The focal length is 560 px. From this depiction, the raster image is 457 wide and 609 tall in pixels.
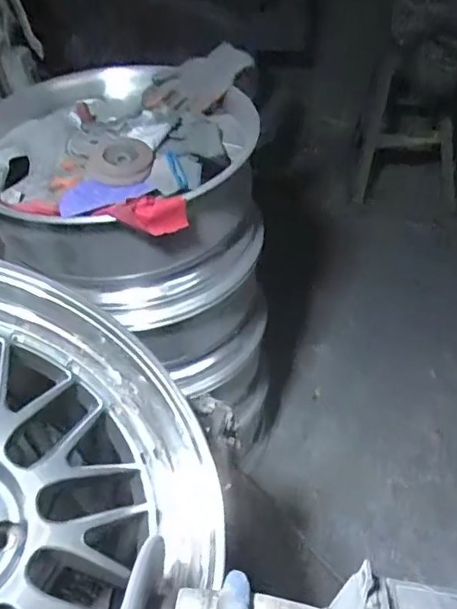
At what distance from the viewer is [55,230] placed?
86.8cm

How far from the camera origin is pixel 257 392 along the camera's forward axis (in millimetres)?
1477

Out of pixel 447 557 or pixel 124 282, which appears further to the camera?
pixel 447 557

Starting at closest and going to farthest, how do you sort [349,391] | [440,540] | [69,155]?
[69,155] < [440,540] < [349,391]

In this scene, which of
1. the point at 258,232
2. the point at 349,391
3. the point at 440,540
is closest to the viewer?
the point at 258,232

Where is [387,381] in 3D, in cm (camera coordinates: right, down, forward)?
(45.8, 22.2, 156.4)

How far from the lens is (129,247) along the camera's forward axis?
90.0cm

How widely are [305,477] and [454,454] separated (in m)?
0.414

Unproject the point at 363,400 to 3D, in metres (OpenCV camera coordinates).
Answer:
(0.379, 0.270, 1.526)

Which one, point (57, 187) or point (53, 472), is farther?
point (57, 187)

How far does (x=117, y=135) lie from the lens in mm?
937

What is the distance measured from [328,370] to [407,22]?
0.992 m

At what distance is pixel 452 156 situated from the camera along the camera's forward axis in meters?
1.515

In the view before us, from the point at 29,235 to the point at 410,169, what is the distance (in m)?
1.400

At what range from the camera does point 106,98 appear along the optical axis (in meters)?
1.084

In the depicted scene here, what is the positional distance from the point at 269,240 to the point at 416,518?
112.2cm

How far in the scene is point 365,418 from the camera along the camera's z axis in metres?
1.492

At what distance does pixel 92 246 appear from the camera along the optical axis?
2.949 feet

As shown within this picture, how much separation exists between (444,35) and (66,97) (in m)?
0.994

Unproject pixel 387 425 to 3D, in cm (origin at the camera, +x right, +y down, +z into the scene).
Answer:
(43.7, 33.2, 148.1)

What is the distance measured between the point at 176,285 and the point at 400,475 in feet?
2.556

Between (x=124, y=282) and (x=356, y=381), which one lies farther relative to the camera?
(x=356, y=381)

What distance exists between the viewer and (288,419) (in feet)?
4.902
